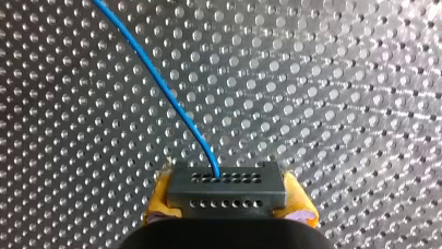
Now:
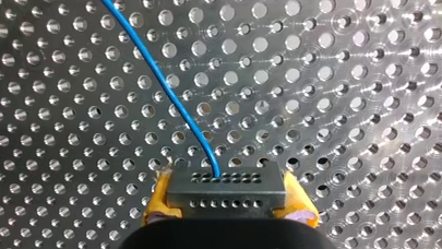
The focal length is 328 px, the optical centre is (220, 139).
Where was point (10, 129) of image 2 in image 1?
[56, 125]
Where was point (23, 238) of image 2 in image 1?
[45, 202]
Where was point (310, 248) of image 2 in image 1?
on the gripper
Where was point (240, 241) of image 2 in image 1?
on the gripper
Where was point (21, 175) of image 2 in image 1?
[55, 157]
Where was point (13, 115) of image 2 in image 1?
[61, 116]
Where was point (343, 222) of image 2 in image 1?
hidden
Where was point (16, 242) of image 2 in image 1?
[39, 205]
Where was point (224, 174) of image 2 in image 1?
on the gripper
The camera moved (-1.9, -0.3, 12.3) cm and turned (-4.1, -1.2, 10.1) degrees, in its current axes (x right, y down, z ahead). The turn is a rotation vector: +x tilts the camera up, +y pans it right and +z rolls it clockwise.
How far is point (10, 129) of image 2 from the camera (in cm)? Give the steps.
Same point in image 1: (56, 125)
Lens distortion: small
Without the rotation = (56, 125) rotated by (4.1, 1.2, -10.1) degrees = (62, 130)
Shift in x = 62 - 10 = 52 px
Pixels from centre = 62 - 220 = -158 px
Depth = (focal length · move right - pixels from centre · move ahead) / shift = (328 · (-1.9) - (-158) · 12.3) / 52 = (-623.2 - (-1943.4)) / 52 = 1320.2 / 52 = 25.4 cm
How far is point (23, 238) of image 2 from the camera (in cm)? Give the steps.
Same point in image 1: (45, 202)
Lens distortion: small
Without the rotation = (45, 202) rotated by (4.1, 1.2, -10.1) degrees = (67, 206)
Shift in x = 67 - 23 = 44 px
Pixels from centre = 67 - 220 = -153 px
Depth = (focal length · move right - pixels from centre · move ahead) / shift = (328 · (-1.9) - (-153) · 12.3) / 44 = (-623.2 - (-1881.9)) / 44 = 1258.7 / 44 = 28.6 cm
